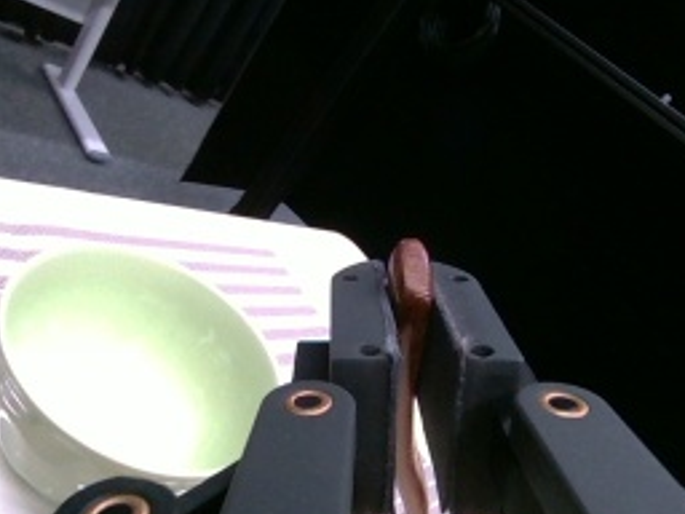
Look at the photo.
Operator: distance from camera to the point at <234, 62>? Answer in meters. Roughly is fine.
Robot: Approx. 2.6 m
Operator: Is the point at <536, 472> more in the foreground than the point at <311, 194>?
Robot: Yes
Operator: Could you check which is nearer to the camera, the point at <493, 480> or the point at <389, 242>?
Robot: The point at <493, 480>
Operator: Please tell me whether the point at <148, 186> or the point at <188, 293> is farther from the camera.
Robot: The point at <148, 186>
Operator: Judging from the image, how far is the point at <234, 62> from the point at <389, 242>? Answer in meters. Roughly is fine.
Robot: Approx. 1.4 m
